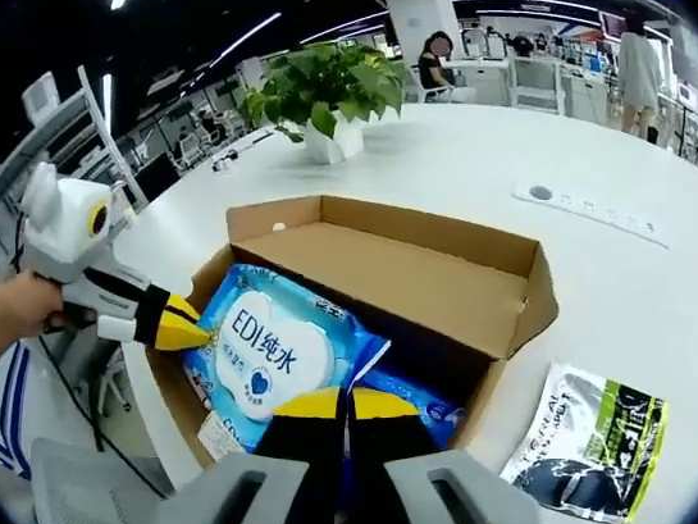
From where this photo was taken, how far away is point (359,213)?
346 millimetres

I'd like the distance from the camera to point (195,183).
1017 millimetres

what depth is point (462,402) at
154 millimetres

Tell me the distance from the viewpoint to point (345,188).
500 millimetres

